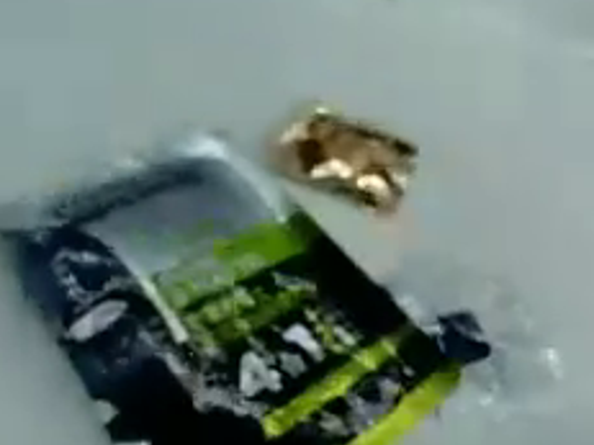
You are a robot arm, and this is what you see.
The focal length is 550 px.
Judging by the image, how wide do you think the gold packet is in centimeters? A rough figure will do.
7
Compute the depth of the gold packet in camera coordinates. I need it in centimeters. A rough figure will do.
26
